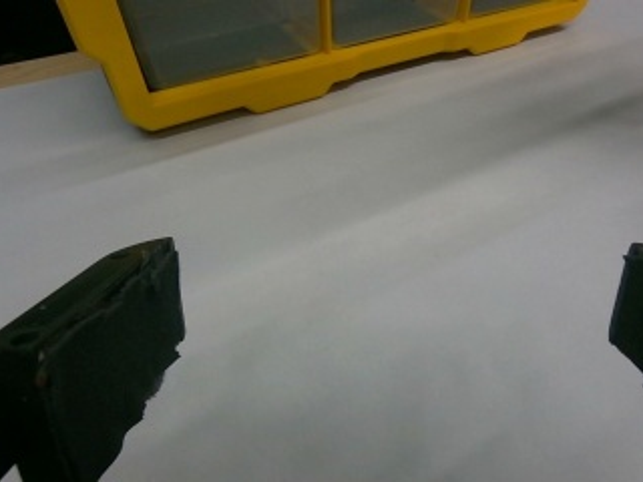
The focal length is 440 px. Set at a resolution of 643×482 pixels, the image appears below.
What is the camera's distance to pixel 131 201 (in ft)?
0.782

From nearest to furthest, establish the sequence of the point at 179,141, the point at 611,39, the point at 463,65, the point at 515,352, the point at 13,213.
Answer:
the point at 515,352 → the point at 13,213 → the point at 179,141 → the point at 463,65 → the point at 611,39

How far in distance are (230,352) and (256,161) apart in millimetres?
124

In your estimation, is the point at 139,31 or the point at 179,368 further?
the point at 139,31

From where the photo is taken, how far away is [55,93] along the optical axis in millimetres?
320

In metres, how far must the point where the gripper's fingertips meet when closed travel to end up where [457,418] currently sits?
0.074

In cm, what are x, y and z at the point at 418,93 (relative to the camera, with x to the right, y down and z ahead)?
(7.1, -10.6, 30.9)

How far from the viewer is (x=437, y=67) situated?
1.105ft

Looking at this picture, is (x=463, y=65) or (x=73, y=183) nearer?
(x=73, y=183)

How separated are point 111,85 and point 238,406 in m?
0.188

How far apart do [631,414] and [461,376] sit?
0.201 ft

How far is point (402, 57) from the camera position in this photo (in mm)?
322

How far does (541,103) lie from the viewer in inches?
11.62

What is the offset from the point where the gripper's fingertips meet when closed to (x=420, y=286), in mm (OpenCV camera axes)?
(26, 12, 79)

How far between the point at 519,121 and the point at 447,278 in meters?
0.149

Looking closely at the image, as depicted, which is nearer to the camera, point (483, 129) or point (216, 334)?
point (216, 334)

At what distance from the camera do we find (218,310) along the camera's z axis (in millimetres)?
188

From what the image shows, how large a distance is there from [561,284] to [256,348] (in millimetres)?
137

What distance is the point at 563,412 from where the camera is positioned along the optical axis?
15.0 centimetres

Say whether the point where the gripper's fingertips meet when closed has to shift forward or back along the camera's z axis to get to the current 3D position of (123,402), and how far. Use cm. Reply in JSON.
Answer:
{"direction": "back", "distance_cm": 3.8}

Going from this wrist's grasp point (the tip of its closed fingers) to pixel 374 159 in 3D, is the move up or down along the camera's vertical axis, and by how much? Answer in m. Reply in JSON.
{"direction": "up", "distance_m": 0.056}

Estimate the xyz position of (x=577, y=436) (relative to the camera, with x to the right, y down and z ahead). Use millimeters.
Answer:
(89, 68, 144)

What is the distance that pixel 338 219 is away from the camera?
223 millimetres

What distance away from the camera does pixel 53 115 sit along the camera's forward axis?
301 mm

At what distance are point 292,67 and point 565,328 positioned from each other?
223mm

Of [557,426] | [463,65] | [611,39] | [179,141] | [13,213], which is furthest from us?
[611,39]

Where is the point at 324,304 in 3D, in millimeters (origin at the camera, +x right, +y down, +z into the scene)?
(2, 27, 188)
